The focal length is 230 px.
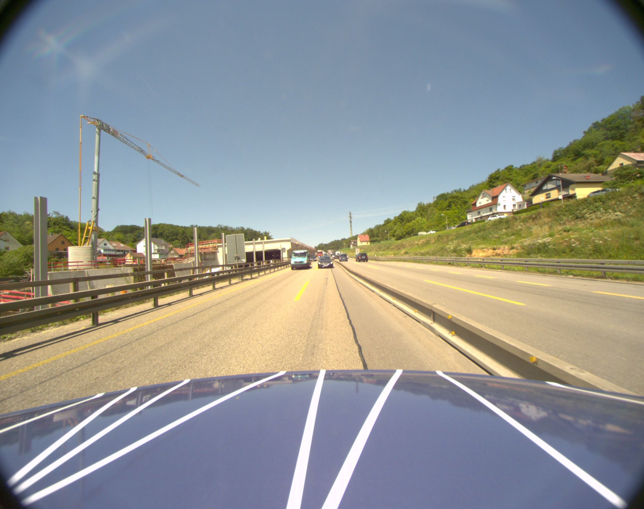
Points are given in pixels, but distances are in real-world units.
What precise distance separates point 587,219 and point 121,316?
43.2 m

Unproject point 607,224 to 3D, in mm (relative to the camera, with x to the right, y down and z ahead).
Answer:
(30455, -3517, 24220)

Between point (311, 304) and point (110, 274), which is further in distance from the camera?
point (110, 274)

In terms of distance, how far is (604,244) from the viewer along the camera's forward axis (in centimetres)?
1438

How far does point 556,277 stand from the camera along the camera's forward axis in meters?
12.0

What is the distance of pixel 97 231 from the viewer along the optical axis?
4185cm

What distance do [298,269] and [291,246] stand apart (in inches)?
1207

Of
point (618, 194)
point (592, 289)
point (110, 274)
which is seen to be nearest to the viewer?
point (592, 289)

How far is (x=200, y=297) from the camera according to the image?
10.1m

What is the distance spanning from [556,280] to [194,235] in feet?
77.4

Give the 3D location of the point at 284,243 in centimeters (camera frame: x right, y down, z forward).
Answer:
(-1010, -350, 5846)

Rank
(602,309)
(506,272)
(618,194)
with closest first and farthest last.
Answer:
(602,309) → (506,272) → (618,194)

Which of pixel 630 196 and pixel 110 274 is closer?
pixel 630 196

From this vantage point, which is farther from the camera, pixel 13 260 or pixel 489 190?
pixel 489 190

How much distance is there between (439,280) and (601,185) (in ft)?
209

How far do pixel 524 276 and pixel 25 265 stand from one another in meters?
73.8

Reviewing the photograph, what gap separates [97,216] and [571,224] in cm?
7403

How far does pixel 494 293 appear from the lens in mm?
8630

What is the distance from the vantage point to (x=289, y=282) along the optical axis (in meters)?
14.3

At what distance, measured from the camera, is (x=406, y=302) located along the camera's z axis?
5476 mm

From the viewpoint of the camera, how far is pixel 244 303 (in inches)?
328

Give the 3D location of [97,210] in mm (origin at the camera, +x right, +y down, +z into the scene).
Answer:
(-41889, -8615, 41890)

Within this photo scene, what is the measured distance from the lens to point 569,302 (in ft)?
22.5
